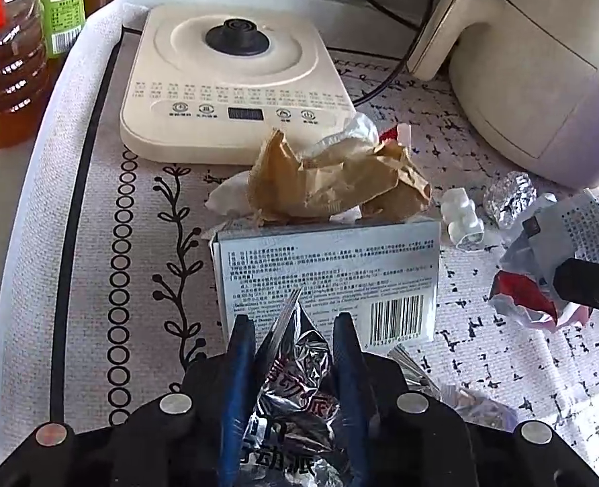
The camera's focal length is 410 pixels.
From where this photo was taken, how far away is the point at (75, 205)? No need to be exact. Tell me briefly.

I'd say 22 cm.

Along the viewing direction, how far away is the point at (290, 193)? No need to be exact. Tell me briefly.

The depth is 18 cm.

Please report the distance between the lens and the point at (461, 213). No need to be exact. Tell me briefly.

27 cm.

the depth at the point at (49, 386)? No need to be exact. Tell me briefly.

About 16 cm from the camera.

Quick one: depth of the point at (243, 248)? No need to be exact. Tell me briefly.

Depth: 17 cm.

What distance separates the point at (339, 129) from the camera? No need to be exact. Tell me briefly.

28 cm or so.

Can you measure the point at (227, 220) to the point at (243, 248)? No need to be exact. Tell me briefly.

8 cm

